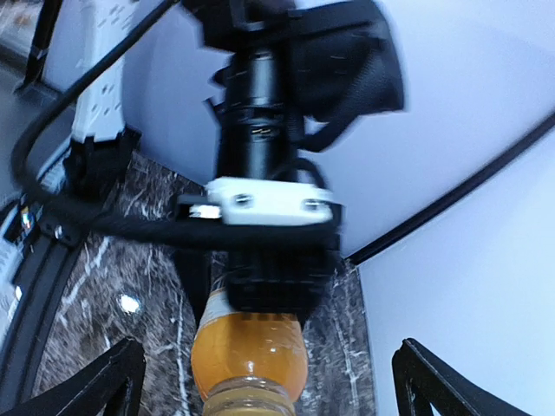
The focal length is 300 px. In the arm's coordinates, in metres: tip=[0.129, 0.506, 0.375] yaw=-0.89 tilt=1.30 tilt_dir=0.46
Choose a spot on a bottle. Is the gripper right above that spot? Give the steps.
Bottle: at (250, 351)
Spot straight below the gripper: (219, 374)
Error right in the picture ≈ 0.010 m
Error up in the picture ≈ 0.011 m
Picture right, in the arm's axes = (cos(yaw), sin(yaw)) = (cos(-0.89), sin(-0.89)) = (0.629, -0.777)
Picture up, in the arm's axes = (-sin(yaw), cos(yaw)) = (0.777, 0.629)
Move = error right × picture right + error up × picture up = 0.010 × (0.629, -0.777) + 0.011 × (0.777, 0.629) = (0.015, -0.001) m
New position = tip + move = (0.129, 0.506) + (0.015, -0.001) = (0.144, 0.505) m
Length of the move = √(0.015² + (-0.001)²) = 0.015 m
Lined up (within 0.02 m)? 0.015 < 0.02, so yes
